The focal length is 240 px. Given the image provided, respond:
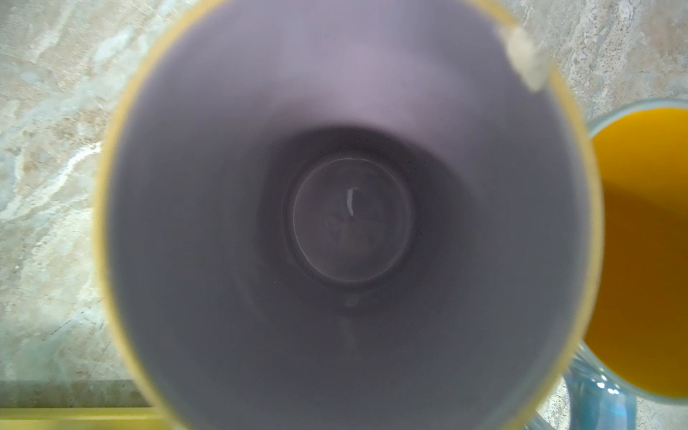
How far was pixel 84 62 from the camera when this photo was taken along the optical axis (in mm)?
184

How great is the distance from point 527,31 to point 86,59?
34.6 cm

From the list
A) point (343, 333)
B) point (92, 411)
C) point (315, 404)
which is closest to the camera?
point (315, 404)

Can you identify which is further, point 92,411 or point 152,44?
point 152,44

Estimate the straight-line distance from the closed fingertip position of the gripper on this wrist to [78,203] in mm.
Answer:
226

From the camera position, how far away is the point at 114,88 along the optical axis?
0.184 metres

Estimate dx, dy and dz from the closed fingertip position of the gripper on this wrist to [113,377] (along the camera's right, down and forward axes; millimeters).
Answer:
(-170, 60, 78)

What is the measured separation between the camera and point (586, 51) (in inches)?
7.81

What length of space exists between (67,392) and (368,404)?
0.243 metres

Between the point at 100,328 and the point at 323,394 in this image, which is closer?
the point at 323,394

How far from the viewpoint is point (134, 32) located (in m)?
0.187

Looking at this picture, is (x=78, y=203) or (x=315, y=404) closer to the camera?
(x=315, y=404)

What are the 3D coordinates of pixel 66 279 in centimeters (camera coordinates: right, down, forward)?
(-20.7, 4.6, 17.5)

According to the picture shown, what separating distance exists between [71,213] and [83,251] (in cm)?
2.8

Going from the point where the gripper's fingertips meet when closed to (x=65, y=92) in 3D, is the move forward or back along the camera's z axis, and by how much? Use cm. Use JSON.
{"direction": "forward", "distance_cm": 8.8}

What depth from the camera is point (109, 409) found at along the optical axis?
0.164 meters

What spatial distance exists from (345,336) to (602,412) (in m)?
0.089

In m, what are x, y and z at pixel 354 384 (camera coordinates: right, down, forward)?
(0.000, 0.046, 0.069)

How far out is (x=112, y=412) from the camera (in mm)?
163

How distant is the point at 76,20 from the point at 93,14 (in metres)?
0.013

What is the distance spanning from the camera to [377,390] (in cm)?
6.3

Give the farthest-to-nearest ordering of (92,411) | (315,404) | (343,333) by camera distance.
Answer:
(92,411) → (343,333) → (315,404)

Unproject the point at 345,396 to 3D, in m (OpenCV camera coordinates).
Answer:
(-0.002, 0.047, 0.065)

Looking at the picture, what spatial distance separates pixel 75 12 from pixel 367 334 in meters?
0.302

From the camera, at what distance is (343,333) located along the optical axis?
0.292ft

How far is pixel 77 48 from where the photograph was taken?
184 millimetres

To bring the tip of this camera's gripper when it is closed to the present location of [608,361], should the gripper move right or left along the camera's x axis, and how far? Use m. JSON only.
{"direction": "right", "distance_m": 0.076}
